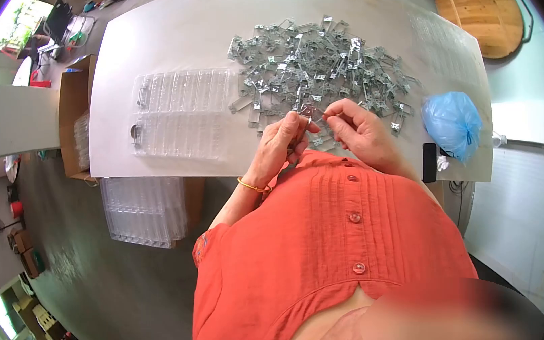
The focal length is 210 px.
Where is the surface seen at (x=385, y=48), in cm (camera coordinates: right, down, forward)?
(44.8, -49.4, 62.8)

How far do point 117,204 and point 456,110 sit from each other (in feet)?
5.080

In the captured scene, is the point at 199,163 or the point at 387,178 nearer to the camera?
the point at 387,178

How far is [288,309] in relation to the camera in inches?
6.38

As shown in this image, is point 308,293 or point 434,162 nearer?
point 308,293

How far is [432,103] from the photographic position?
23.23 inches

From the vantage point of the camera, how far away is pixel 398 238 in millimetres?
183

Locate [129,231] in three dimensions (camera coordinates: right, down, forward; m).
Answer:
(-0.734, 0.304, 0.834)

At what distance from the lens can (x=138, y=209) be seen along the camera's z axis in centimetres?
80.5

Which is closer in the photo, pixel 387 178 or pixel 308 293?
pixel 308 293

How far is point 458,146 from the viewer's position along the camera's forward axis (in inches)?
21.46

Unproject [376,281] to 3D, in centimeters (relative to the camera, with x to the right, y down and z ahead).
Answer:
(10.0, 10.3, 15.5)

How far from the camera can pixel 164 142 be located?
2.318ft

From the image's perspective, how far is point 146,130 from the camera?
70.0cm

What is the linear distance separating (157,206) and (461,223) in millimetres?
2530

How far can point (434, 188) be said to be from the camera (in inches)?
38.60

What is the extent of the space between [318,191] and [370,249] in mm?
89

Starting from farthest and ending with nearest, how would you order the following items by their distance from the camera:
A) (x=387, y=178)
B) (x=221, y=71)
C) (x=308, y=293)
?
(x=221, y=71) > (x=387, y=178) > (x=308, y=293)

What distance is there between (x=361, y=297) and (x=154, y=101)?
2.830 feet

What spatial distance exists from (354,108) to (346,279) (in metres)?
0.240

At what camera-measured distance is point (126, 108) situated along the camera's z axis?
68.9 cm

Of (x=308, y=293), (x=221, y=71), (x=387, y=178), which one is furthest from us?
(x=221, y=71)

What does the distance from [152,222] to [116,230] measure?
290 millimetres
